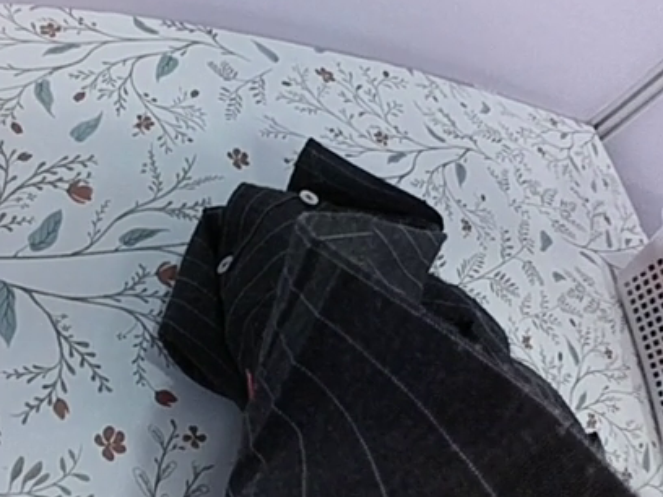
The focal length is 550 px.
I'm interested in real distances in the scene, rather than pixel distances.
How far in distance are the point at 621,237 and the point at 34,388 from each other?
0.67 m

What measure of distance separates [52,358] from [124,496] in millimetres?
81

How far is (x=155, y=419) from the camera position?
0.27 meters

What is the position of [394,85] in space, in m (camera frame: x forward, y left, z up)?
(0.528, -0.064, 0.160)

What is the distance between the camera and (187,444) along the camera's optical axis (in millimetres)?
274

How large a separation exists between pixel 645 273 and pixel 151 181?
1.631 feet

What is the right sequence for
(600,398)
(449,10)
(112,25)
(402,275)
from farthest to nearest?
(449,10) → (600,398) → (112,25) → (402,275)

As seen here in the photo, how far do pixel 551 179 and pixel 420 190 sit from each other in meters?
0.23

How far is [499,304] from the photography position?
45.6 centimetres

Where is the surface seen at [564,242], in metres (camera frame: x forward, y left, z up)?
(0.561, -0.251, 0.007)

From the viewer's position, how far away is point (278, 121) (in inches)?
16.56

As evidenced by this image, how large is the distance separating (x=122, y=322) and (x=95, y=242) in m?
0.05

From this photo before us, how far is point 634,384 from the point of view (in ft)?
1.72

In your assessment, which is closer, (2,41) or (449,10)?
(2,41)

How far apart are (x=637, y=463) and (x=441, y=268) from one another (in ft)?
0.99

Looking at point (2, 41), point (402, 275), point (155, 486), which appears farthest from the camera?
point (2, 41)

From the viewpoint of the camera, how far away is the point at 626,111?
2.504 ft

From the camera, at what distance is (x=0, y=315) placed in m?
0.25

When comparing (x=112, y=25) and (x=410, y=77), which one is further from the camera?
(x=410, y=77)

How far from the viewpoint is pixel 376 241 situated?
0.28 metres

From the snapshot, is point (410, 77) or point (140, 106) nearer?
point (140, 106)

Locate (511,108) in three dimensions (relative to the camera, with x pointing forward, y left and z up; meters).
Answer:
(0.639, -0.221, 0.170)

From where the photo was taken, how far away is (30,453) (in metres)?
0.23
